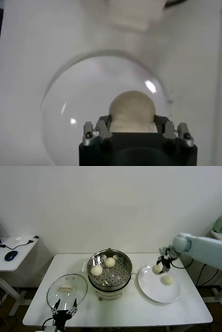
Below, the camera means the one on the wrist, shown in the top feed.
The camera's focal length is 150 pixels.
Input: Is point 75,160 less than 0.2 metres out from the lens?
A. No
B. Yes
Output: A. No
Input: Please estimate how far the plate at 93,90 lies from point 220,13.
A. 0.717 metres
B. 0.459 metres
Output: B. 0.459 metres
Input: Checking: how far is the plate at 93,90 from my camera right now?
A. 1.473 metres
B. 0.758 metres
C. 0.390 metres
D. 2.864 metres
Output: C. 0.390 metres
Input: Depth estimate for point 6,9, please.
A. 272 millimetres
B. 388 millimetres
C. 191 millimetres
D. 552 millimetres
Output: B. 388 millimetres
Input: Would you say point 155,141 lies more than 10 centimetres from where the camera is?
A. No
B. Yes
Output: B. Yes
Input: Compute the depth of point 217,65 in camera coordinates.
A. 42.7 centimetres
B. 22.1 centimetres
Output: A. 42.7 centimetres
